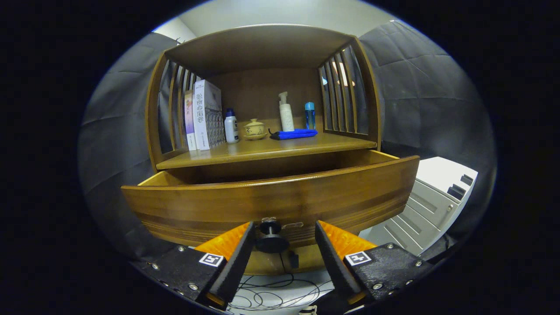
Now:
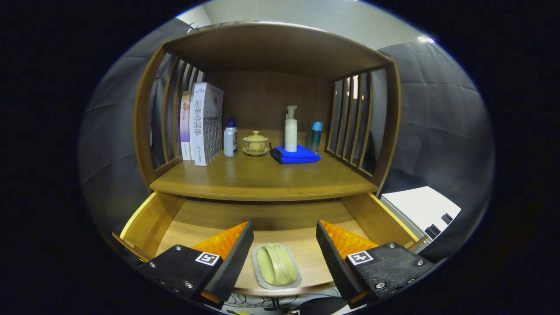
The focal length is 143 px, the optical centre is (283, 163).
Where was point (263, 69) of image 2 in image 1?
[252, 67]
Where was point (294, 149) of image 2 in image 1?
[291, 130]
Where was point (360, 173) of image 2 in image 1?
[357, 137]
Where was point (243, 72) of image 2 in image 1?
[236, 73]
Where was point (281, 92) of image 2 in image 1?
[272, 84]
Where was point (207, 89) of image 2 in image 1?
[206, 84]
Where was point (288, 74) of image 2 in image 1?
[275, 68]
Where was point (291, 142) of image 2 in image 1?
[288, 123]
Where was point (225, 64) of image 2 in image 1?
[218, 68]
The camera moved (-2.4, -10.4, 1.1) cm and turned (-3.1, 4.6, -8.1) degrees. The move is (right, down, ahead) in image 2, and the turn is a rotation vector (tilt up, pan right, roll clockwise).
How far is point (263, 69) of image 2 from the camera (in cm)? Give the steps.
Match in image 1: (252, 67)
Lens distortion: too large to triangulate
Depth ~ 42.1 cm
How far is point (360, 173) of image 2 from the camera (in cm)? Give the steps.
Match in image 1: (357, 137)
Lens distortion: too large to triangulate
Depth ~ 35.9 cm
